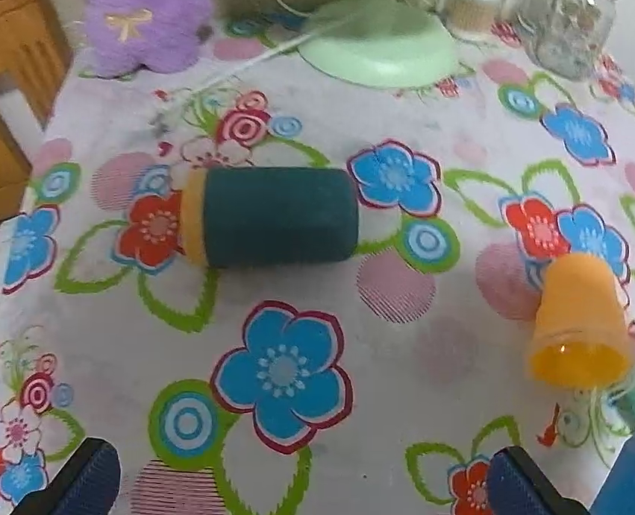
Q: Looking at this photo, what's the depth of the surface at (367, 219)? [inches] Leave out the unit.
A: 13.2
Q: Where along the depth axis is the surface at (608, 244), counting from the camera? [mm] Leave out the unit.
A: 332
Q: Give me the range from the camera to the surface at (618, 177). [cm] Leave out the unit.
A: 37.6
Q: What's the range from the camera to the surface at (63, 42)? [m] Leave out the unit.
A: 0.448
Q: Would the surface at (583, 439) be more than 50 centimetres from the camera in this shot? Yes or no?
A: No
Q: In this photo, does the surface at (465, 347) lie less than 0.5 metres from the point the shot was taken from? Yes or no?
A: Yes
